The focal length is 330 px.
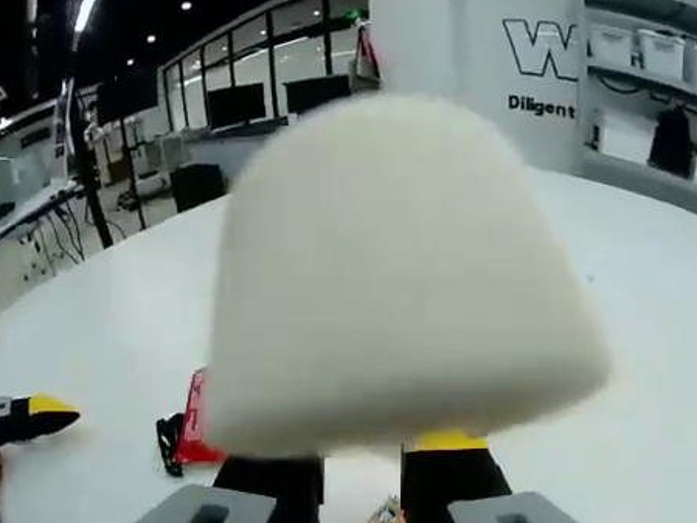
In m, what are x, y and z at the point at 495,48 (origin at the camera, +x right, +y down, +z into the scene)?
(1.096, -1.612, 1.907)

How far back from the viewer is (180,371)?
248 millimetres

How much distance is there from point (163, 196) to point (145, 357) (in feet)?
13.142

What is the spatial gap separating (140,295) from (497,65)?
8.563ft

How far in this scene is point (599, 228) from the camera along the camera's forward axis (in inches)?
17.26

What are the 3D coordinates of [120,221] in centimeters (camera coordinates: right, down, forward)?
(-258.5, -46.3, 304.1)

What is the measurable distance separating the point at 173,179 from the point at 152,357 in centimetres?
262.8

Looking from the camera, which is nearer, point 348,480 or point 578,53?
point 348,480

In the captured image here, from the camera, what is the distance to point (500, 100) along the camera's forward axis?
208.7 cm

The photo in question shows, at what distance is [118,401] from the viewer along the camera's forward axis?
0.696ft

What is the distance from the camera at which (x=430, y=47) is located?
1.986 meters

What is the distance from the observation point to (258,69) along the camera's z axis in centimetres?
370.7

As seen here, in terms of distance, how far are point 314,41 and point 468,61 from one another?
1.935m

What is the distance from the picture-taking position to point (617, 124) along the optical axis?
132.2 cm

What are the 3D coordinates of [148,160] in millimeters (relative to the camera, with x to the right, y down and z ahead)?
(-2659, -1340, 3614)

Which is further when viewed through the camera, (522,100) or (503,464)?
(522,100)

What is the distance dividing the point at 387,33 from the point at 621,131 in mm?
1827

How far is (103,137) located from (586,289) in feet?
16.513

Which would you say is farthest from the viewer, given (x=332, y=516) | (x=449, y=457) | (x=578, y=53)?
(x=578, y=53)

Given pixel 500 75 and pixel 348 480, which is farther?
pixel 500 75

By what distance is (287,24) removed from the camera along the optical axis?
3180 millimetres

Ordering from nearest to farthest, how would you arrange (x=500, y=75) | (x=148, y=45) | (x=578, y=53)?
(x=578, y=53) < (x=500, y=75) < (x=148, y=45)

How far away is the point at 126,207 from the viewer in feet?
11.000
